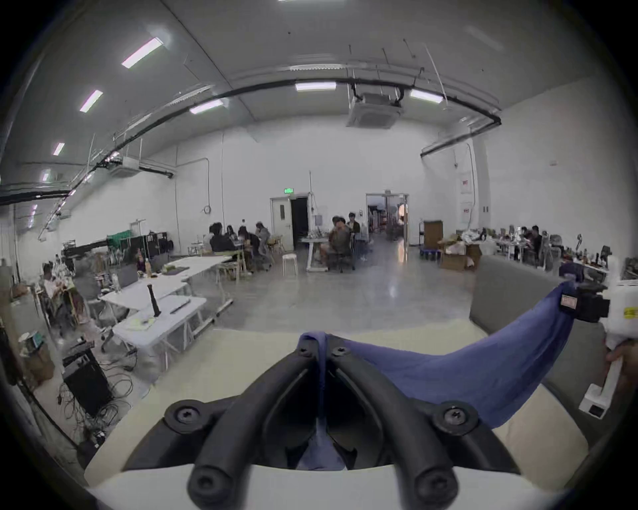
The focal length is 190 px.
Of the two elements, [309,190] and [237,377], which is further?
[309,190]

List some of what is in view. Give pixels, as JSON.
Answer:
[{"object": "blue cloth", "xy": [321, 349]}, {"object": "shirt", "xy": [483, 365]}]

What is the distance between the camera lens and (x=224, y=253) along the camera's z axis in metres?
3.345

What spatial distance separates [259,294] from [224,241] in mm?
1287

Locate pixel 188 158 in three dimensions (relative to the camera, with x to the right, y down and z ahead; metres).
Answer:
(-5.596, -4.178, 6.151)

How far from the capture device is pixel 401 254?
19.224 ft

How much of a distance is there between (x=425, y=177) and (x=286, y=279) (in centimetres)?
655.6

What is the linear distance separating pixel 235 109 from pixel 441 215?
8.368 m

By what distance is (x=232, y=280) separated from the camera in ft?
12.935

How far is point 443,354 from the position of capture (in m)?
0.818

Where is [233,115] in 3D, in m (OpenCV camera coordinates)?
(-2.493, -4.065, 4.126)

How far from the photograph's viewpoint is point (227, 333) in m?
1.157

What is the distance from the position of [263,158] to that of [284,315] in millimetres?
6126

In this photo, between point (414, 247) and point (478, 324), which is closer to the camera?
point (478, 324)

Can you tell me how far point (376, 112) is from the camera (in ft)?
9.334

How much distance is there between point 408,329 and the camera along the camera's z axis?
1118 mm

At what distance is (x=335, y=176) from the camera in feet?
21.189

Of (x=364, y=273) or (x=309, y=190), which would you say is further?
(x=309, y=190)
